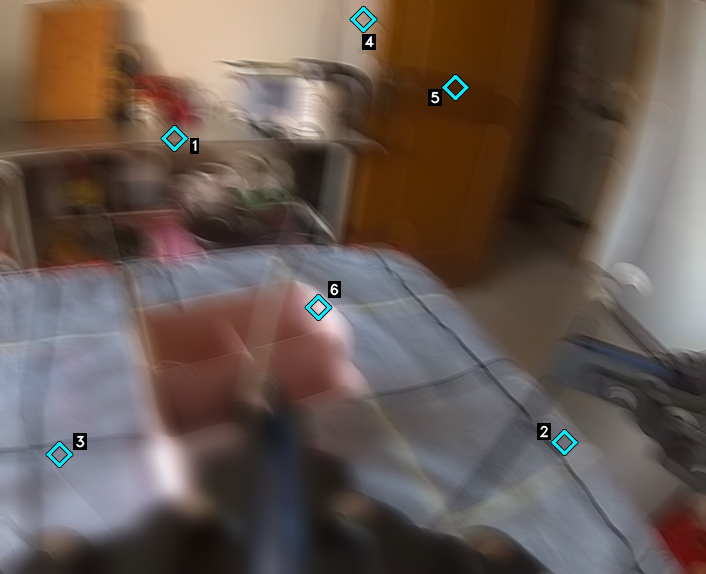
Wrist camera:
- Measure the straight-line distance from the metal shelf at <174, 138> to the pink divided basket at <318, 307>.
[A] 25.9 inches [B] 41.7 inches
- B
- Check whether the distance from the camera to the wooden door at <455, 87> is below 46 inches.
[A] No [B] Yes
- A
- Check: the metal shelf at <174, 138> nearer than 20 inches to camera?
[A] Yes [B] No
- B
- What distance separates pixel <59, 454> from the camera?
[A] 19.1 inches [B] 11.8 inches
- B
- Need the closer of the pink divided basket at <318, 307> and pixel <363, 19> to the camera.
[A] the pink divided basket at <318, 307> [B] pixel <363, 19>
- A
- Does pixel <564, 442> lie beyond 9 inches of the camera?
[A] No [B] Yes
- B
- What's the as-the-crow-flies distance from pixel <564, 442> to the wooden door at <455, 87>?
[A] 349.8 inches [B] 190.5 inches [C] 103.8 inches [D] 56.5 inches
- D
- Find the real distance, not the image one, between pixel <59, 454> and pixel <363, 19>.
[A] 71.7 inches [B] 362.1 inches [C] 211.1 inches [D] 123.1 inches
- A
